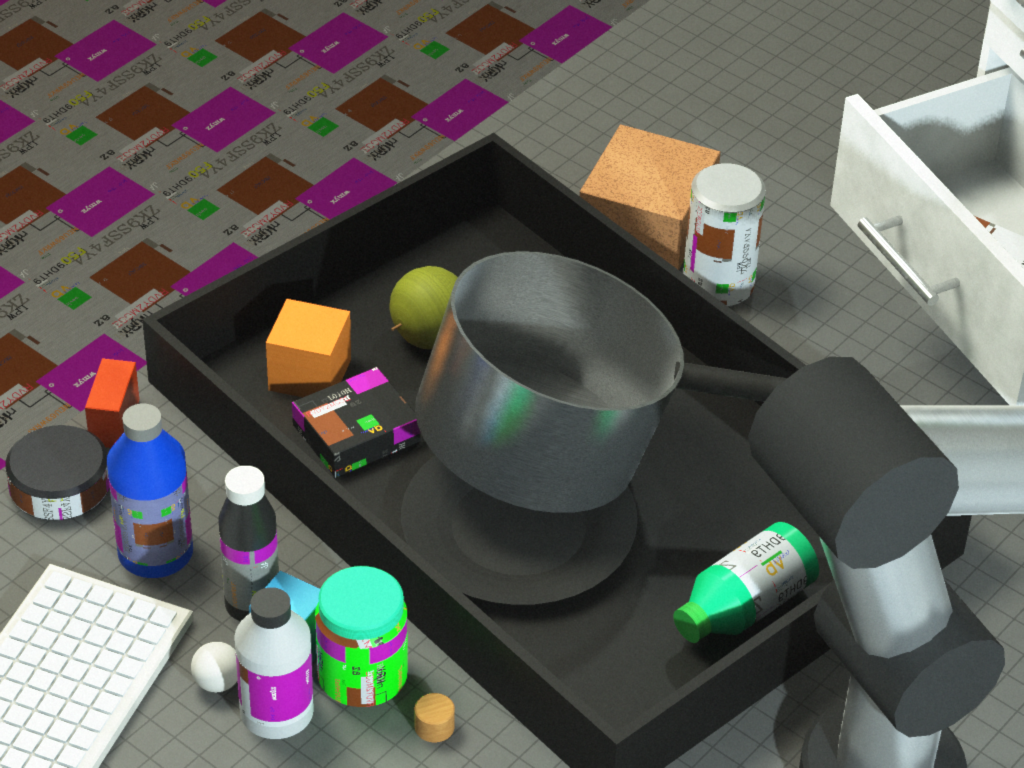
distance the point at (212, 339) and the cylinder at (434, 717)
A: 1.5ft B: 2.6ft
A
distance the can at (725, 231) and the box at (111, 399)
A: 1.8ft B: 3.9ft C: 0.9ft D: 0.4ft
A
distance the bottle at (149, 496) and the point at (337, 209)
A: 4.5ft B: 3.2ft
A
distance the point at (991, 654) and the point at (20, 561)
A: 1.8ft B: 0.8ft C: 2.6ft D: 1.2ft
C
